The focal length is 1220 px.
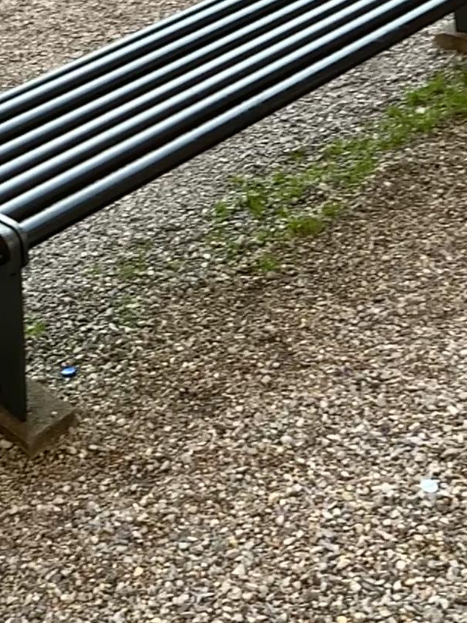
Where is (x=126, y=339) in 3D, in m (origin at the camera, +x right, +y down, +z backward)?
(-0.23, 0.06, -2.60)

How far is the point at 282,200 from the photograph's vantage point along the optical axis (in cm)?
299

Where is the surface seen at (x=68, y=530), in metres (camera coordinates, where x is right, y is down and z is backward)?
(-0.29, 0.38, -2.16)

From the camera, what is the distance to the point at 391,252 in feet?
9.22

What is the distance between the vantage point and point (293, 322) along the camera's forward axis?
103 inches

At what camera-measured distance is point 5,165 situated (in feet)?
7.41

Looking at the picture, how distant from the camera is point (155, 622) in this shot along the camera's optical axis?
1.97 meters

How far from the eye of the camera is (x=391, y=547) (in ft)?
6.81

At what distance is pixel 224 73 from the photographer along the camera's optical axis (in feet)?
8.31

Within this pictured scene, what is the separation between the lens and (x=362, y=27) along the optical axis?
8.95ft

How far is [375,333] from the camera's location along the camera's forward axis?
2569mm

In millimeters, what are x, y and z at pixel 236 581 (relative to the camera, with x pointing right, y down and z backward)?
(3, 437, -2032)
